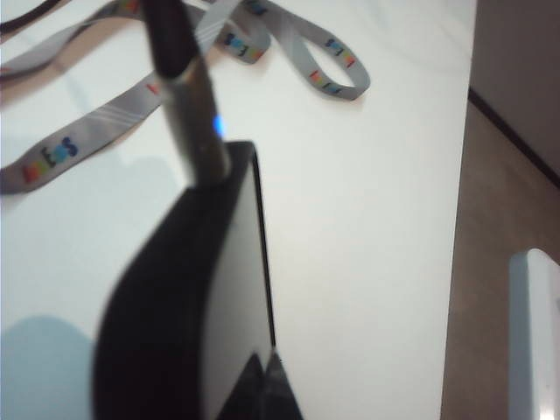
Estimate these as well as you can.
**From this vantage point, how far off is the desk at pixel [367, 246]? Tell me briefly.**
Estimated at 25.5 centimetres.

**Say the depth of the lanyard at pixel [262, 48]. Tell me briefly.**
That's 26.6 centimetres.

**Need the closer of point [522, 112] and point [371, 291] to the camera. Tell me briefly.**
Should be point [371, 291].

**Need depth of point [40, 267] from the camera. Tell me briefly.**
The camera is 14.9 centimetres from point [40, 267].

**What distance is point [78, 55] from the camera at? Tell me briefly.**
Close to 19.0 centimetres.

